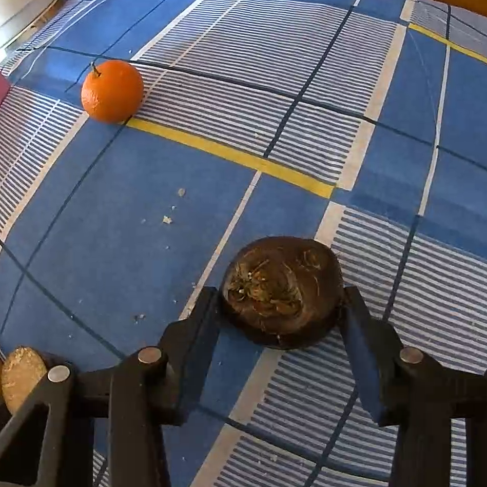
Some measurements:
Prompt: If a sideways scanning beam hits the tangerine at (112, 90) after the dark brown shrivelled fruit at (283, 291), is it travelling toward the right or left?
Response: left

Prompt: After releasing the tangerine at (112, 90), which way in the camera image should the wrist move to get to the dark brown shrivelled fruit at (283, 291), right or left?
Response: right

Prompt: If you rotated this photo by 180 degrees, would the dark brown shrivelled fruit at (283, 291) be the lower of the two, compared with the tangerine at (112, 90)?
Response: no

